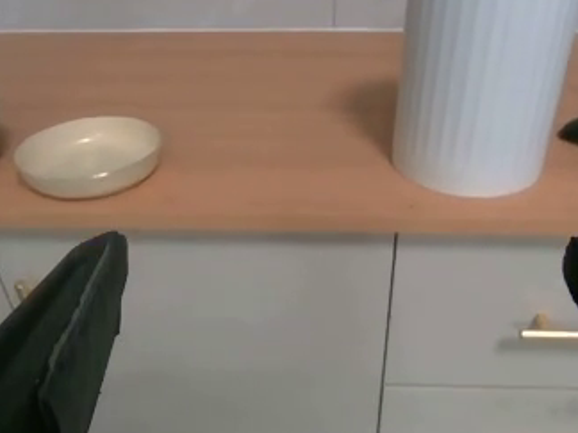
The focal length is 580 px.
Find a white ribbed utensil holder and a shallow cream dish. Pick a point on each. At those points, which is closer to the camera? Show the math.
White ribbed utensil holder: at (495, 8), depth ~ 41.9 cm
Shallow cream dish: at (90, 157), depth ~ 58.5 cm
Depths: 41.9 < 58.5
Closer: white ribbed utensil holder
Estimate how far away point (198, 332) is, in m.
0.61
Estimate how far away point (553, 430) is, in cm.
68.8
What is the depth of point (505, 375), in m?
0.63
